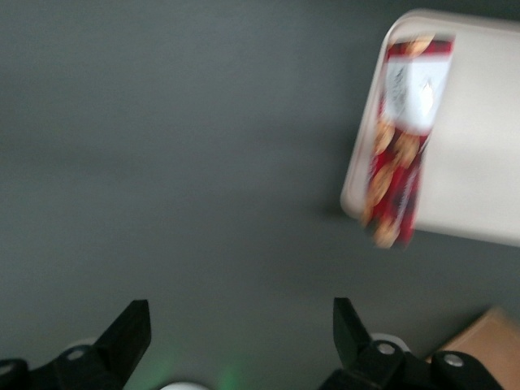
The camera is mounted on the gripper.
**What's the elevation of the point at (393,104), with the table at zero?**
33 millimeters

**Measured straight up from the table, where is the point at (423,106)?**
58 millimeters

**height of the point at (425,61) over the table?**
53 millimeters

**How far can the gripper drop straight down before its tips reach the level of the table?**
316 millimeters

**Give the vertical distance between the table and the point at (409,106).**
53 millimeters

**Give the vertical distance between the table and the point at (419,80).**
54 millimeters

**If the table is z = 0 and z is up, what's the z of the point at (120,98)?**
0 millimeters

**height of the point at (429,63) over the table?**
54 millimeters

